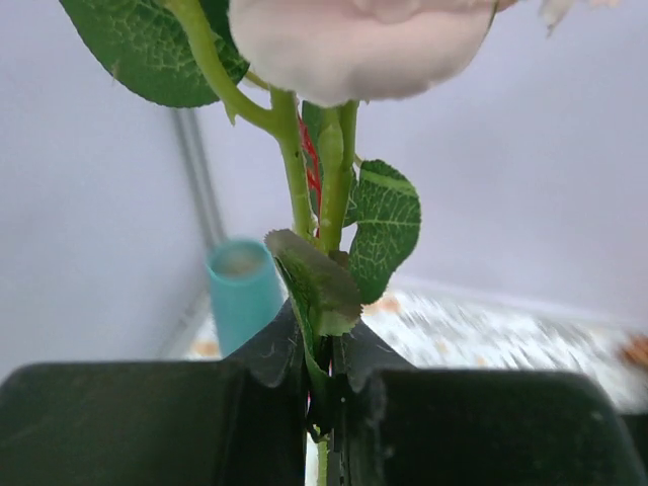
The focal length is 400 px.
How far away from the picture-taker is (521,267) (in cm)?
60.3

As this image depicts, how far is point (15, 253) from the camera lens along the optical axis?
37.2 cm

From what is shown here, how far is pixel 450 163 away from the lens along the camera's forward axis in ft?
1.72

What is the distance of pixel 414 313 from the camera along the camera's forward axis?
25.21 inches

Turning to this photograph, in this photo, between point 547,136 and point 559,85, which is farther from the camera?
point 547,136

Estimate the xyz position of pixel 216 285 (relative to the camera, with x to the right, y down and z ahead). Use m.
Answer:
(-0.113, 0.040, 0.407)

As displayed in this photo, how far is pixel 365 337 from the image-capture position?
96 millimetres

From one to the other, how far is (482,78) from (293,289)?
452 millimetres

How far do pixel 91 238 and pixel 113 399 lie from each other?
499 millimetres

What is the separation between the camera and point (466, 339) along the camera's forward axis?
0.60m

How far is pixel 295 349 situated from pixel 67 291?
448 mm

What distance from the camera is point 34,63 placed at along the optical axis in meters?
0.36

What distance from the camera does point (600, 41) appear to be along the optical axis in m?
0.40

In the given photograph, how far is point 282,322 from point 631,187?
549mm

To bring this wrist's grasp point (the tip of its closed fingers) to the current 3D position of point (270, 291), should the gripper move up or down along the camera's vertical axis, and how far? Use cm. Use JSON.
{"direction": "down", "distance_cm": 2.9}

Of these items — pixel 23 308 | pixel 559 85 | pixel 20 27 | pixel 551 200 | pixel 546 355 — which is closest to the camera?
pixel 20 27

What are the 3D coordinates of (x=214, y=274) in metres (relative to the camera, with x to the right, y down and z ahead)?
(-0.114, 0.029, 0.405)

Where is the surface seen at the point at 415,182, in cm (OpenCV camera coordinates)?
(12.7, -9.0, 55.8)

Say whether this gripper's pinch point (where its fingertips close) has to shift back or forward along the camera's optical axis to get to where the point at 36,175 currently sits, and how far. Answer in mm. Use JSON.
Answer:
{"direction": "forward", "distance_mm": 230}

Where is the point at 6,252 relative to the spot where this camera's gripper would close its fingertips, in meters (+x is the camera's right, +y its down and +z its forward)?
(-0.295, -0.014, 0.214)

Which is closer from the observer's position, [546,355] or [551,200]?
[551,200]

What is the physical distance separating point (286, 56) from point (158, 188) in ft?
1.81

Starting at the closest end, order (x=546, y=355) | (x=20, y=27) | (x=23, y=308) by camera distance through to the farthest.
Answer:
(x=20, y=27), (x=23, y=308), (x=546, y=355)

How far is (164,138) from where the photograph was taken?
55.5cm

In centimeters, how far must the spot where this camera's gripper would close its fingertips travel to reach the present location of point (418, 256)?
51.7

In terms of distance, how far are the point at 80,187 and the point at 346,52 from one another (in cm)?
46.0

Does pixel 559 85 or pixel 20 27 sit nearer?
pixel 20 27
